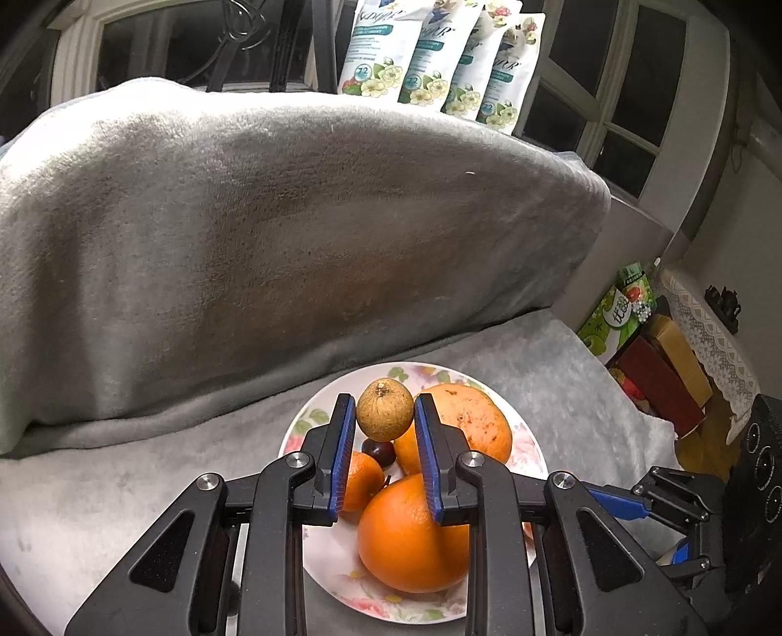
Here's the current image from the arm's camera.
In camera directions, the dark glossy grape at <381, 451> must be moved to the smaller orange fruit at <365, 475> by 0.8 cm to the left, 0.2 cm down and 2.9 cm back.
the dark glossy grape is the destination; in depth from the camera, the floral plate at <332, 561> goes farther
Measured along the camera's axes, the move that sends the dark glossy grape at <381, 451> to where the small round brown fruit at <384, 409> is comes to 0.2 cm to the right, 4.4 cm up and 5.4 cm back.
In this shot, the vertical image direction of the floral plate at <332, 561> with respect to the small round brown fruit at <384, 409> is down.
